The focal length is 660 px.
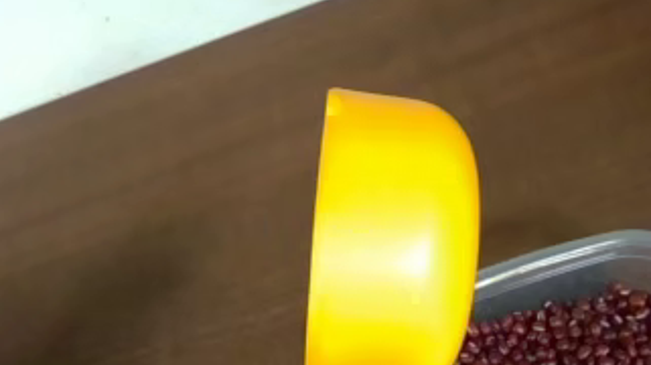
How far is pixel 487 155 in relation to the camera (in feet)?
1.399

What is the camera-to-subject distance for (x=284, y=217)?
436mm

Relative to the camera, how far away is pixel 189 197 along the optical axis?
46.3cm

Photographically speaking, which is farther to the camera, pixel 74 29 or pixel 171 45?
pixel 171 45

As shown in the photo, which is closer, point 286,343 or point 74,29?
point 286,343

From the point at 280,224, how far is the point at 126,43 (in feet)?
0.668

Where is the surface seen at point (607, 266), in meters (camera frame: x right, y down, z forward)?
(0.132, 0.040, 0.306)

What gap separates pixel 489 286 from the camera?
30.0 cm

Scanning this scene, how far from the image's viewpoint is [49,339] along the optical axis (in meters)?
0.429

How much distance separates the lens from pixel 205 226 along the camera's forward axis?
44.7 centimetres

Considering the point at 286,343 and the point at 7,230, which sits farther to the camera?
the point at 7,230

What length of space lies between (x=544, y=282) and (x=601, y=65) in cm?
19.7

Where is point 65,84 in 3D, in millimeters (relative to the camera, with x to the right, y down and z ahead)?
(-209, -78, 539)

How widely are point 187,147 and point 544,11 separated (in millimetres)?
272

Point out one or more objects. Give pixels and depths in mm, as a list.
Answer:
- yellow plastic scoop [390, 242]: 91 mm

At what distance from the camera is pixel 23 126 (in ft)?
1.777

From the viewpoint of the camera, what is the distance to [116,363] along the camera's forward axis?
0.408 metres

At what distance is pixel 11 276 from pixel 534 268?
36.2 cm
